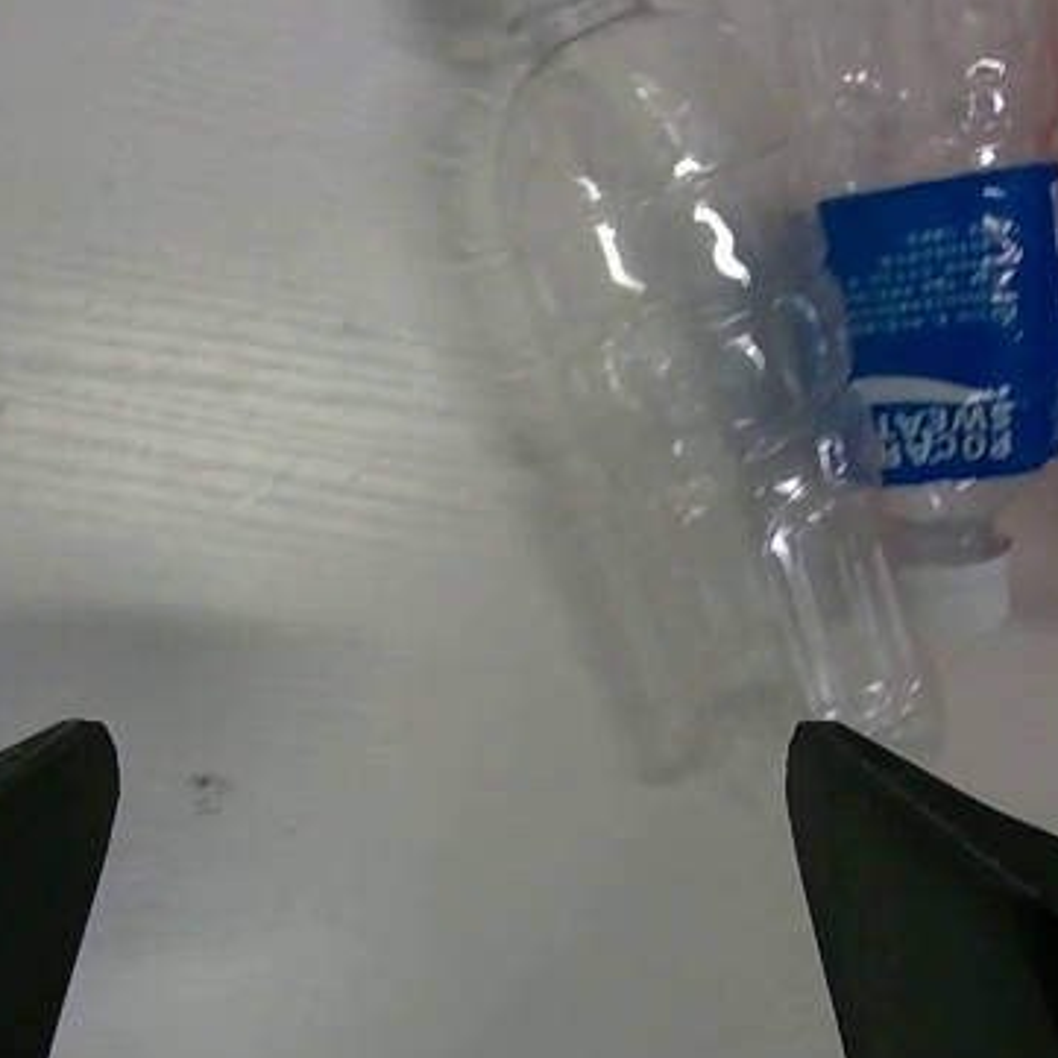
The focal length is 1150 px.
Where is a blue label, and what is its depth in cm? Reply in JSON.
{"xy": [956, 265], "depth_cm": 25.3}
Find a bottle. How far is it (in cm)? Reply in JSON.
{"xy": [663, 238], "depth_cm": 27.8}
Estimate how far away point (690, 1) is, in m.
0.276
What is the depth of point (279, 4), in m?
0.232
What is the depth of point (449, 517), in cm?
26.5
